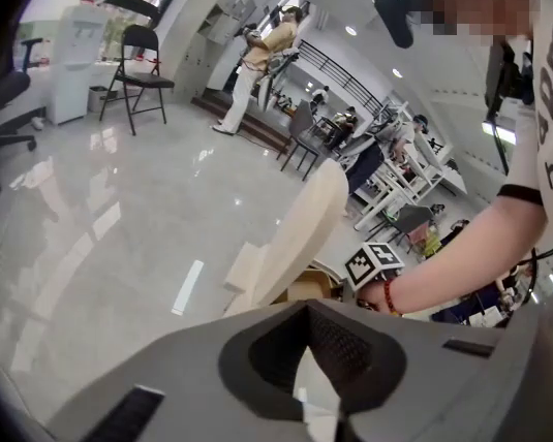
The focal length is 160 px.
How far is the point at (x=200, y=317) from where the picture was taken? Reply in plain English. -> In camera coordinates, the point at (x=200, y=317) has a depth of 487 mm.
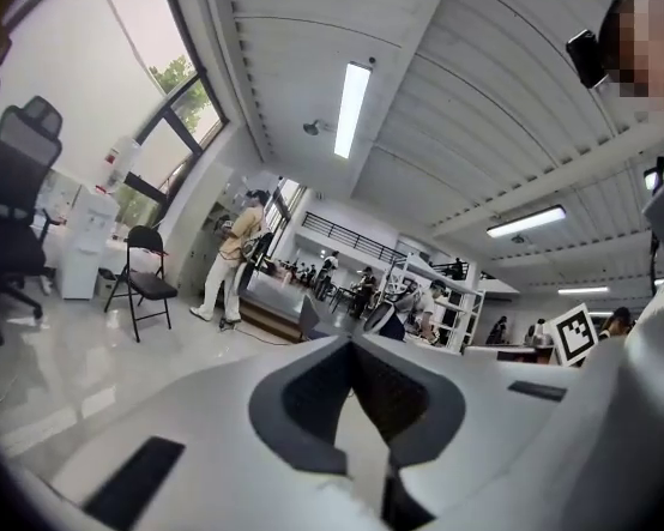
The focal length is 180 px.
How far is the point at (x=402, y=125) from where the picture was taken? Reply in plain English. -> In camera coordinates, the point at (x=402, y=125) has a depth of 1496 mm.
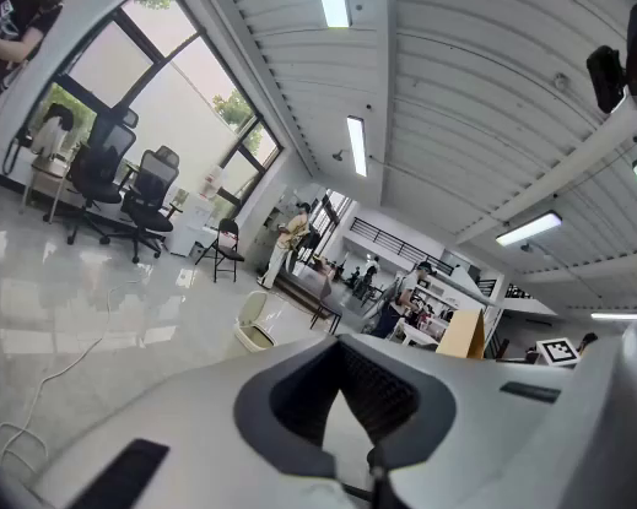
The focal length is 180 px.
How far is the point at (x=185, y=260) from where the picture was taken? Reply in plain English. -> In camera coordinates, the point at (x=185, y=260) has a depth of 2255 mm.
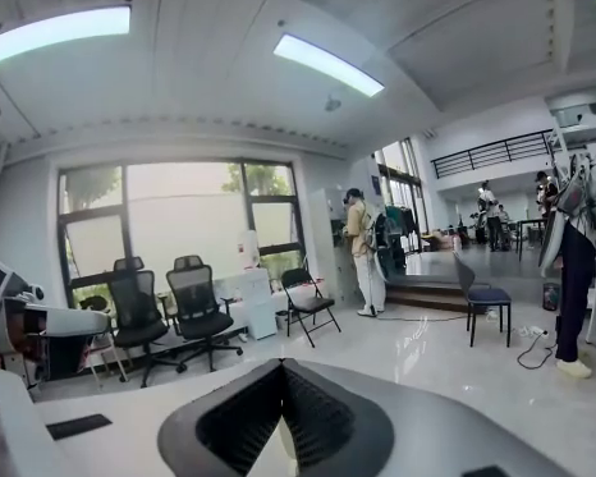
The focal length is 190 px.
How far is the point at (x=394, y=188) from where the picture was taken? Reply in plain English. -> In camera coordinates, the point at (x=394, y=188) has a depth of 4775 mm.
